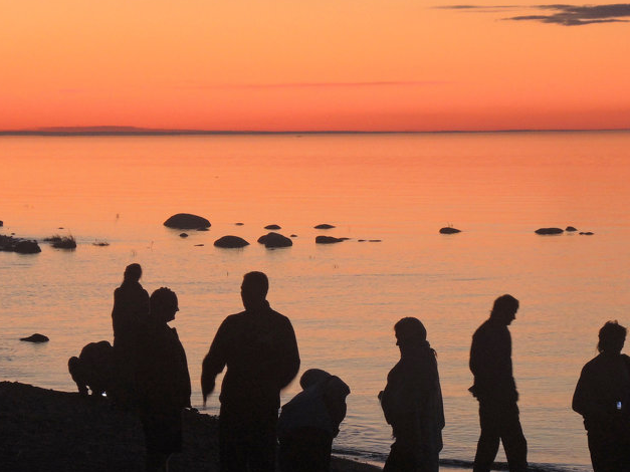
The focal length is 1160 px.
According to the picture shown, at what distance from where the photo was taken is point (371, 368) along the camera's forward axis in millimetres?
31455

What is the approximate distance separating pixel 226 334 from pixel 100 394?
979 centimetres

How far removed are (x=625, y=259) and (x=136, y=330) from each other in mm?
56268

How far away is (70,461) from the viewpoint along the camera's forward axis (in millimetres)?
12231

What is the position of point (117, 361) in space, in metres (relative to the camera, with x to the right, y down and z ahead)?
(-1.85, 1.17, 10.94)

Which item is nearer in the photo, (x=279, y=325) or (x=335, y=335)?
(x=279, y=325)

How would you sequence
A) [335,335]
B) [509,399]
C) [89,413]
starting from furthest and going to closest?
1. [335,335]
2. [89,413]
3. [509,399]

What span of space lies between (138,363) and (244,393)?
40.6 inches

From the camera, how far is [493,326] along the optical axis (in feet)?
40.9

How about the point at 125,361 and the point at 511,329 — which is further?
the point at 511,329

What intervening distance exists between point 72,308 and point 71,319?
2960 millimetres

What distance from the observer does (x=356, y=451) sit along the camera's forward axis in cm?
1960

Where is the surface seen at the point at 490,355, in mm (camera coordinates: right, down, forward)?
(1910, 1293, 12476)

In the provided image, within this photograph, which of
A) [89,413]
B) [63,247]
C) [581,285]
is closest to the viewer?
[89,413]

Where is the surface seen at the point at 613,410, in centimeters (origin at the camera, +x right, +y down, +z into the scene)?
(265, 154, 1009)

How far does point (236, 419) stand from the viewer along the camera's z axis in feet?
30.7

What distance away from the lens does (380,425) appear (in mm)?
22682

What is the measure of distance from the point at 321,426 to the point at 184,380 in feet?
4.40

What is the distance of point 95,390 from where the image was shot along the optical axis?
18.5 meters

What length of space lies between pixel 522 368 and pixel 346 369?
488cm

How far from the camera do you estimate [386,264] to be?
61395 millimetres

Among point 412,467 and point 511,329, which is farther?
point 511,329

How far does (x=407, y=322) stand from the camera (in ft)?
28.6
